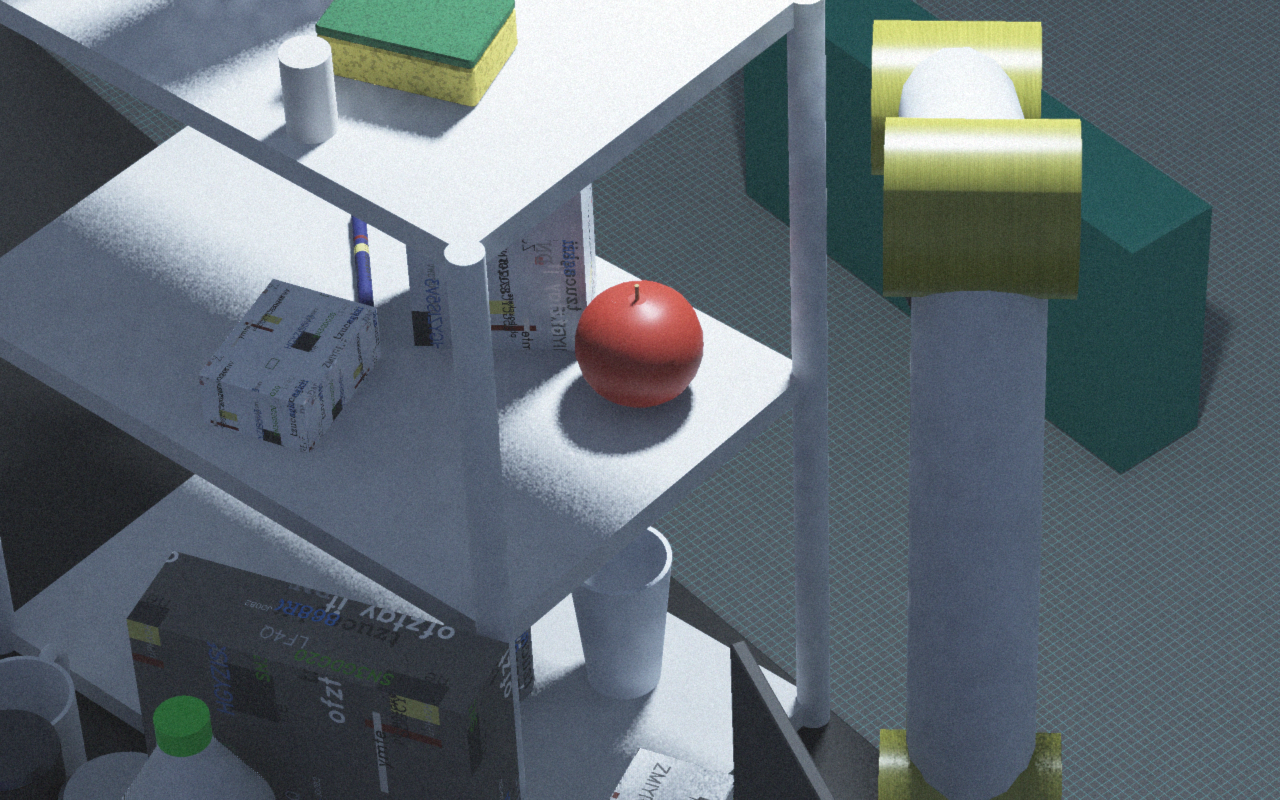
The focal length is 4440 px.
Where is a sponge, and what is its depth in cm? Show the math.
Position in the image: (422, 44)
Edge pixels: (331, 53), (511, 53)
Size in the image = 511 - 331 = 180 px
Physical size ≈ 9.5 cm
Distance = focal length · physical size / size in the image = 4440 · 9.5 / 180 = 234.3 cm
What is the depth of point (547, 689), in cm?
277.5
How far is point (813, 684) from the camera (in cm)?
274.1
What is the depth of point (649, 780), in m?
2.53
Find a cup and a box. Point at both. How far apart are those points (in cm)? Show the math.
Cup: pixel (626, 618), depth ≈ 270.8 cm
Box: pixel (290, 365), depth ≈ 253.8 cm
Offset across the image ≈ 24.5 cm
Depth offset = 270.8 - 253.8 = 17.0 cm
Straight-line distance = √(offset across the image² + depth offset²) = √(24.5² + 17.0²) = 29.8 cm
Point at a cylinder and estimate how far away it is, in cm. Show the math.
Position in the image: (308, 89)
Edge pixels: (302, 36), (314, 143)
Size in the image = √((314 - 302)² + (143 - 36)²) = 108 px
Physical size ≈ 5.6 cm
Distance = focal length · physical size / size in the image = 4440 · 5.6 / 108 = 230.2 cm
